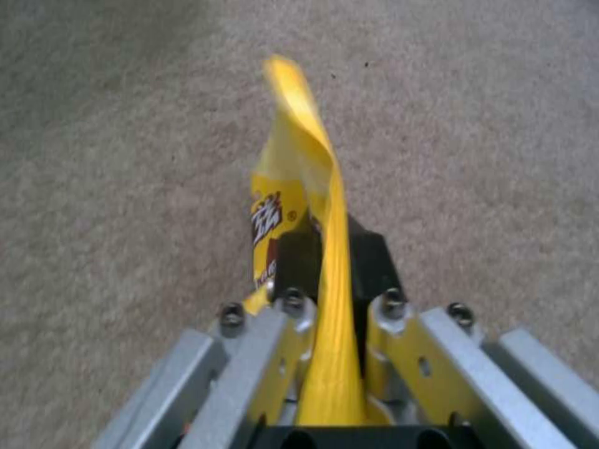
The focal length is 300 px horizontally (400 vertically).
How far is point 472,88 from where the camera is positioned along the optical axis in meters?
0.233

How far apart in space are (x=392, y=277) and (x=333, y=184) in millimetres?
37

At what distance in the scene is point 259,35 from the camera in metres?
0.246

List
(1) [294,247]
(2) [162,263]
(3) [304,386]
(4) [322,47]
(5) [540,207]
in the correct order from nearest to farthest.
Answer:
(3) [304,386], (1) [294,247], (2) [162,263], (5) [540,207], (4) [322,47]

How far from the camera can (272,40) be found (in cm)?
24.5

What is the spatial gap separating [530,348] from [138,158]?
190 mm

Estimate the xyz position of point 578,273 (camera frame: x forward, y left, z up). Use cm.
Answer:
(16.4, -14.8, -1.9)

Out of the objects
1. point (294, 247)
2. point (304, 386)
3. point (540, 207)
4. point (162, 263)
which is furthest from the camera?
point (540, 207)

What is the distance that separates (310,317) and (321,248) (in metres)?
0.026

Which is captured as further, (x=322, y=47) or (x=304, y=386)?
(x=322, y=47)

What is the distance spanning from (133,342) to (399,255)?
0.129 metres

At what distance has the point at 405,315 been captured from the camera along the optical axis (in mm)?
93

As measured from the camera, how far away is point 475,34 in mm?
269

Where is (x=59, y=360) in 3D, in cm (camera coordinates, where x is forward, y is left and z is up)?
(12.5, 10.0, -4.1)

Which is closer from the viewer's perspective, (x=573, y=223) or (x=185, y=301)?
(x=185, y=301)

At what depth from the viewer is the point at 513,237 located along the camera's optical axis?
0.563 feet

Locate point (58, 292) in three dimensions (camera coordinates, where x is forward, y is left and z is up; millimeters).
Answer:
(138, 110, -23)

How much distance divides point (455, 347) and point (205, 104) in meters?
0.184

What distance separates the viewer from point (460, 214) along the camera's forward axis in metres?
0.176

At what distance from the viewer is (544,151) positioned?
20.7 cm

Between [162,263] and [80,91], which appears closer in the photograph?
[162,263]

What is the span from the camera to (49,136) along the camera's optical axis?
0.594 ft

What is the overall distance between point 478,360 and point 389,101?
6.91 inches
